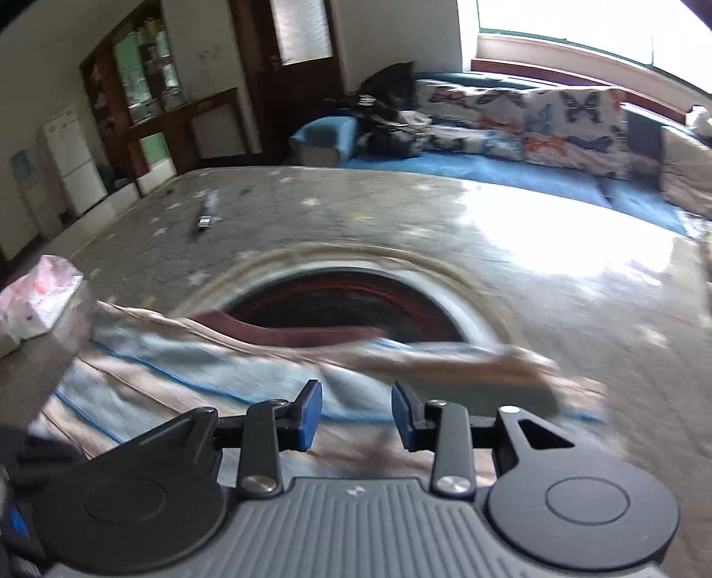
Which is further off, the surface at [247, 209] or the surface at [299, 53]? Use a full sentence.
Of the surface at [247, 209] and the surface at [299, 53], the camera is farther from the surface at [299, 53].
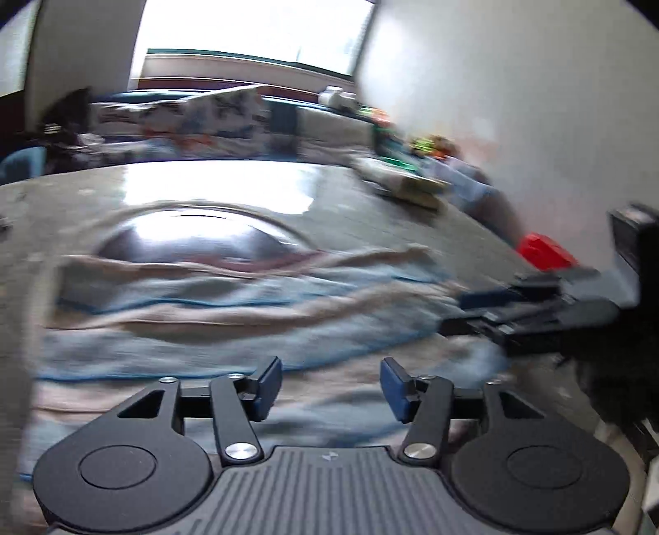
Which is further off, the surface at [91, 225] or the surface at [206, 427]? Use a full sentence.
Of the surface at [91, 225] and the surface at [206, 427], the camera is farther from the surface at [91, 225].
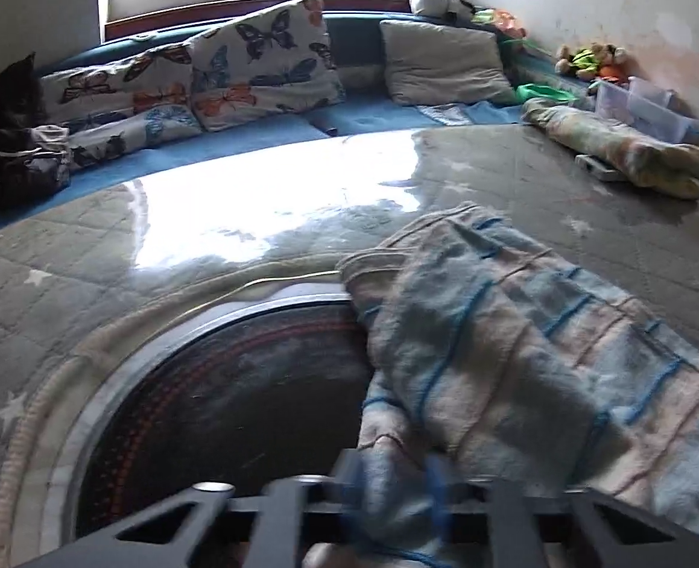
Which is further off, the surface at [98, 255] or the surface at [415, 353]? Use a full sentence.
Of the surface at [98, 255] and the surface at [415, 353], the camera is farther from the surface at [98, 255].
